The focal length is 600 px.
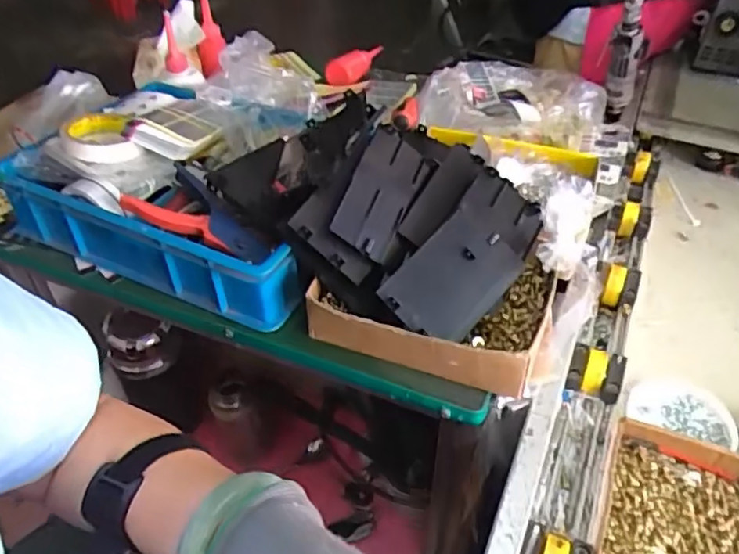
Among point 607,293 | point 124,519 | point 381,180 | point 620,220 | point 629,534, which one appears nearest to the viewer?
point 124,519

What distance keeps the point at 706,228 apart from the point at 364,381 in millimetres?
609

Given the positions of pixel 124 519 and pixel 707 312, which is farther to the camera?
pixel 707 312

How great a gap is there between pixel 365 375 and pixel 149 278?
265mm

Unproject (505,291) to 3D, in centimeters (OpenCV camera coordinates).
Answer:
(12.9, 1.4, 57.4)

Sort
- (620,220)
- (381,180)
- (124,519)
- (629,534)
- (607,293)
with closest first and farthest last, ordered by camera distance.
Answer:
(124,519), (629,534), (381,180), (607,293), (620,220)

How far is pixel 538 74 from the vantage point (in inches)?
39.11

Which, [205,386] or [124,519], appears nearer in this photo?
[124,519]

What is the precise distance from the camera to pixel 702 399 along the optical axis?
63.3cm

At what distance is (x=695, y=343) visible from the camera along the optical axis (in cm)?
70.9

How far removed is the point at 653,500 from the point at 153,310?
19.76 inches

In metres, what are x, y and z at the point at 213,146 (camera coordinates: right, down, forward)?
(-0.188, -0.157, 0.729)

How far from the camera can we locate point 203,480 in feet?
1.115

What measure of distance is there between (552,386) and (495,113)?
45.3 centimetres

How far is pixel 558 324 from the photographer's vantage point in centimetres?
58.8

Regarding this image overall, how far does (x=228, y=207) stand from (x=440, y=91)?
1.519 ft

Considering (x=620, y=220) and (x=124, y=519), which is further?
(x=620, y=220)

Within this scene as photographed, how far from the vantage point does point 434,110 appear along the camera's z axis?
3.029 ft

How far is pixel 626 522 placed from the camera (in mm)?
500

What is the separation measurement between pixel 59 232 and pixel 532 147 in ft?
1.855

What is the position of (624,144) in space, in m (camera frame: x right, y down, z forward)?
(0.370, -0.193, 0.878)

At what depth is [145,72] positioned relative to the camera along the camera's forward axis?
0.898 meters

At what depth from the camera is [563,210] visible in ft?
1.957
